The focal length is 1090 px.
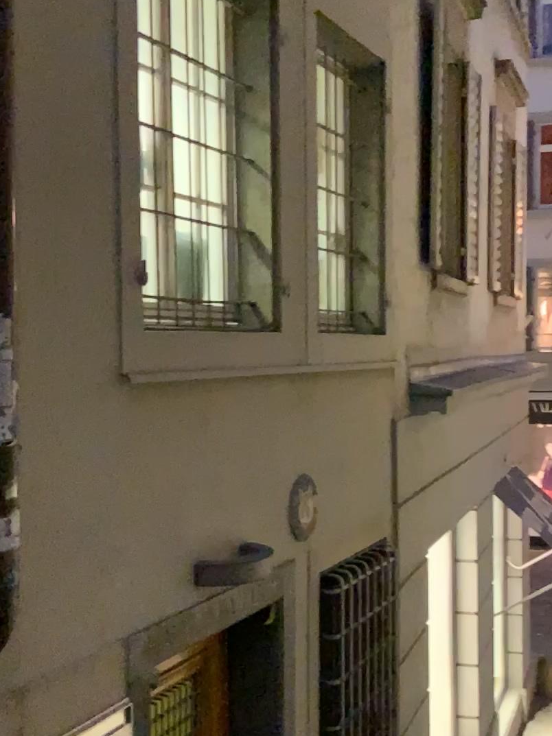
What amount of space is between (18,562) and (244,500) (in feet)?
4.46

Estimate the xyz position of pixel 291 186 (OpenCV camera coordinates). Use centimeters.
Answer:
(6, -76, 461)

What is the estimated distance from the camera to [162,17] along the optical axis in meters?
3.80

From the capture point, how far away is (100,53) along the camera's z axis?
3165 millimetres

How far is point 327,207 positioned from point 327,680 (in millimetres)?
2153

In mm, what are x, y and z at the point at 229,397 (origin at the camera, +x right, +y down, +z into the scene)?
(-171, 110, 4009)

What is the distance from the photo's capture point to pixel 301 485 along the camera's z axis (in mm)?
4595

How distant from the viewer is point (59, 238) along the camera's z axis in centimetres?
303

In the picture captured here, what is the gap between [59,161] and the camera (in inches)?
119

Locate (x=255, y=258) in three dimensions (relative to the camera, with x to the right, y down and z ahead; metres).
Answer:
(-0.08, -0.44, 4.40)

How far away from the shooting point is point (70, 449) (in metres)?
3.07

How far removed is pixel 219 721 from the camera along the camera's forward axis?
14.2 feet

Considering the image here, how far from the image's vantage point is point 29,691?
289cm

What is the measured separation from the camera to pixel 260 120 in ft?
14.5
